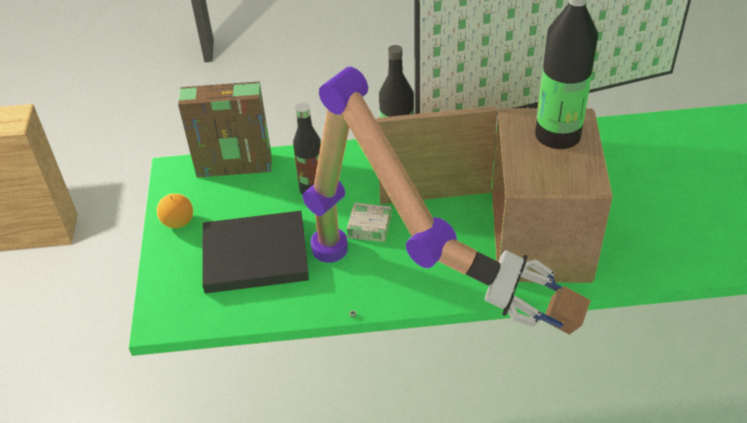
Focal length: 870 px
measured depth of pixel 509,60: 178 cm
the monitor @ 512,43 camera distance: 176 cm
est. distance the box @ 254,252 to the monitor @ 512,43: 67 cm
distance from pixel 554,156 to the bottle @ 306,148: 52 cm
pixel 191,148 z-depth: 193 cm
